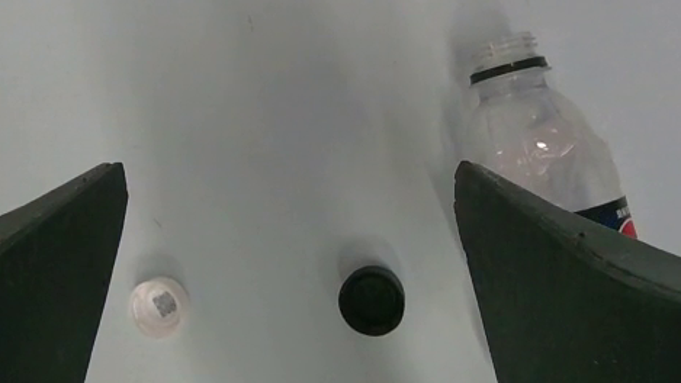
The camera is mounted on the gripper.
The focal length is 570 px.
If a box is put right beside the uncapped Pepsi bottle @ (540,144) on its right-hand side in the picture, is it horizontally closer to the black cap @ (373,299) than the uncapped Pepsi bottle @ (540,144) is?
No.
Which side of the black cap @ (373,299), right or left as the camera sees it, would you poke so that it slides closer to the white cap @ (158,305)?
Right.
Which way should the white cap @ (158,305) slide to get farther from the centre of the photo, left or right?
Left.
